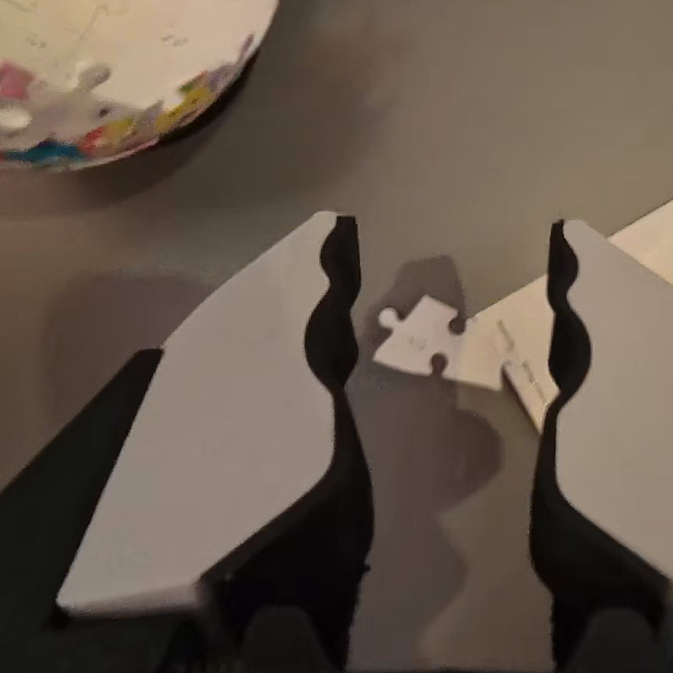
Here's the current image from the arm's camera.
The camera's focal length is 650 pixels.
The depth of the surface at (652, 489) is 0.069 m.
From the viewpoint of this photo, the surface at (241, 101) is 0.209 m away.
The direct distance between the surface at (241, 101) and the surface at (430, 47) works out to 0.063 m.
